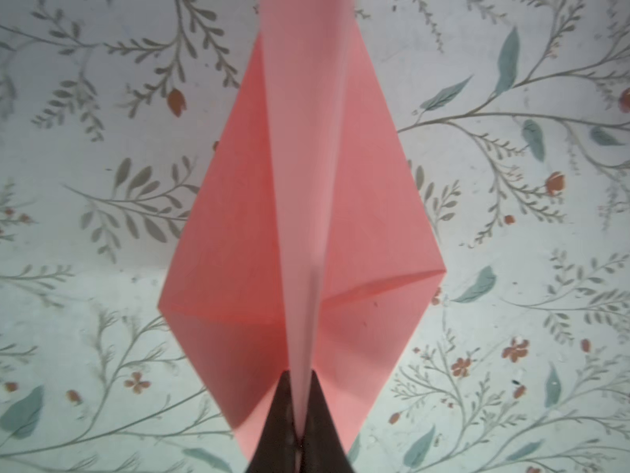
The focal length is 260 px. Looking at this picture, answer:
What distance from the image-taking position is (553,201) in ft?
0.505

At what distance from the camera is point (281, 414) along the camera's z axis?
0.071 meters

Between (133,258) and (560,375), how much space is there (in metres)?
0.262

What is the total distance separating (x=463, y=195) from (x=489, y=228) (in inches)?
0.96

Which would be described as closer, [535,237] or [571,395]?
[535,237]

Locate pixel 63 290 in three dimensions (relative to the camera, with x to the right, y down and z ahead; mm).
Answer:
(-124, 25, 123)

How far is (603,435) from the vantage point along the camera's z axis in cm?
19.5

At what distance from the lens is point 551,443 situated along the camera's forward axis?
18.9cm

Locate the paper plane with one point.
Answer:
[231,253]

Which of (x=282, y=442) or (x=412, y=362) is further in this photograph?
(x=412, y=362)

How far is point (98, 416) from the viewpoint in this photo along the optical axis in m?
0.137

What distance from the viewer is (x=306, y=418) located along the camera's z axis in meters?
0.070

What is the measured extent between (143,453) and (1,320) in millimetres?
98

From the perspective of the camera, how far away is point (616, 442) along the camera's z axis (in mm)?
197

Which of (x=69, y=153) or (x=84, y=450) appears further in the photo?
(x=84, y=450)

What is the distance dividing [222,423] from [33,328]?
10.7cm

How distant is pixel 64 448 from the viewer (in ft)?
0.453

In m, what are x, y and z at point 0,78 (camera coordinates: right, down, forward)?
(-0.133, -0.063, 0.104)
